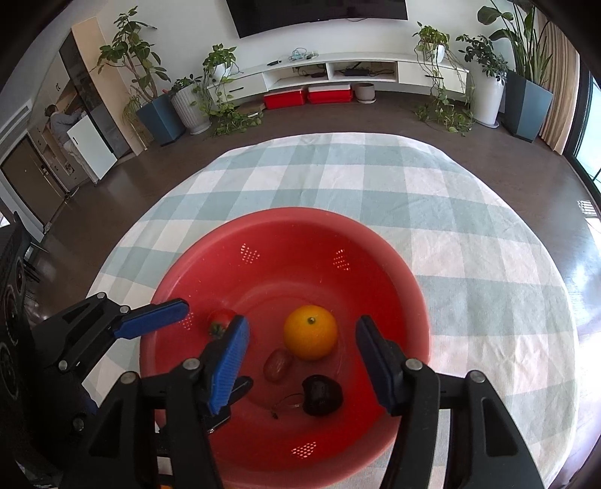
The orange at pixel x=310, y=330 width?
Roughly 1.4 inches

